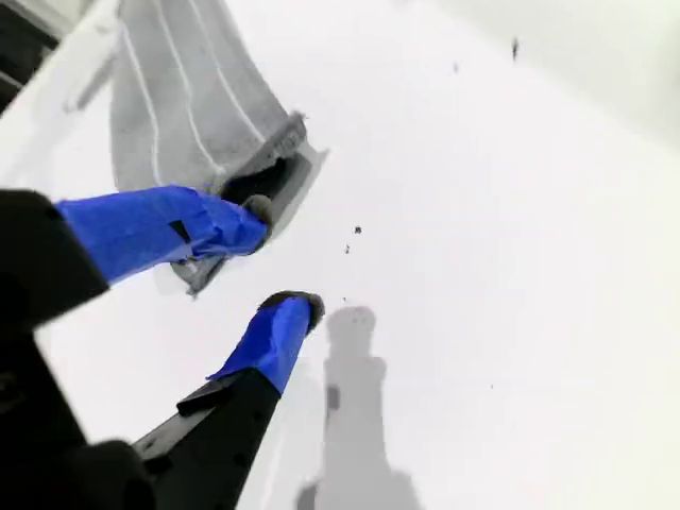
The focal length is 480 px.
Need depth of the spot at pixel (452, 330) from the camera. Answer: About 14.0 cm
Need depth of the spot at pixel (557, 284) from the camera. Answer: About 12.8 cm
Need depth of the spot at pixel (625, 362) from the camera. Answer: About 11.5 cm
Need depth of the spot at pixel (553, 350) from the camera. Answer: About 12.4 cm
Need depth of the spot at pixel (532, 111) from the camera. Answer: About 14.7 cm
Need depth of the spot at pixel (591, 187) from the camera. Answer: About 13.1 cm
